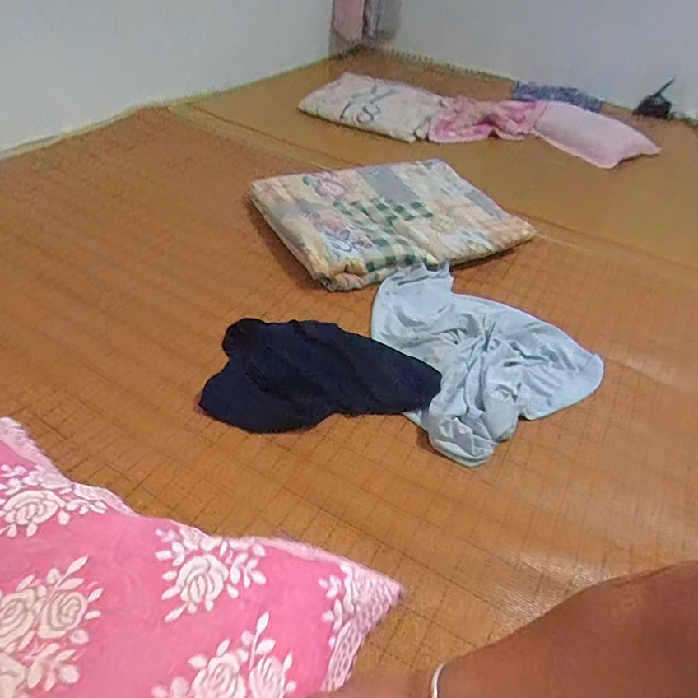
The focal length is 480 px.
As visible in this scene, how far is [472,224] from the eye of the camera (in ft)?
3.65

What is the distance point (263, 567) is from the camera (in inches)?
21.58

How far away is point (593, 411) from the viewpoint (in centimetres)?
80.4

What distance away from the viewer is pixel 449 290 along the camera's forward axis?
3.294 feet

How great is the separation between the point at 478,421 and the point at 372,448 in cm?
16.5

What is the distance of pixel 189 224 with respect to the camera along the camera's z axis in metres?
1.21

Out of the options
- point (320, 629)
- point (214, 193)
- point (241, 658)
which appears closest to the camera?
point (241, 658)

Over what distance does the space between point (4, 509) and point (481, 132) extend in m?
1.77

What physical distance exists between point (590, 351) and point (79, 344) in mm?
939

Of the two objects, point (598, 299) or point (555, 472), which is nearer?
point (555, 472)

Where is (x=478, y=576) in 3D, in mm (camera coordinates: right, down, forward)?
(161, 282, 595)

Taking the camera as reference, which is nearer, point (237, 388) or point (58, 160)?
point (237, 388)

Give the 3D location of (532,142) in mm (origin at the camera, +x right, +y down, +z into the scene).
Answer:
(665, -748, 1756)

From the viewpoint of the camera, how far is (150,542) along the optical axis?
52.0 cm

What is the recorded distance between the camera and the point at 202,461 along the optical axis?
0.68 m

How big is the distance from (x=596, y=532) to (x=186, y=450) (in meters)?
0.58

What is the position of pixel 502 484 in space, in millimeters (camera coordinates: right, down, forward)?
(221, 195, 693)

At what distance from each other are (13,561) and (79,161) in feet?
3.66

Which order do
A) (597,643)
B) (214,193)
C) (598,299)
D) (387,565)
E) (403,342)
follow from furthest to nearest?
(214,193)
(598,299)
(403,342)
(387,565)
(597,643)

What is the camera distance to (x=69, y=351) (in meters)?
0.84

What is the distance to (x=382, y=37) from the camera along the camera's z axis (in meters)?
2.38

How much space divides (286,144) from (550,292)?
1.02m

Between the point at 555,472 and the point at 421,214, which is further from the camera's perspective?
the point at 421,214
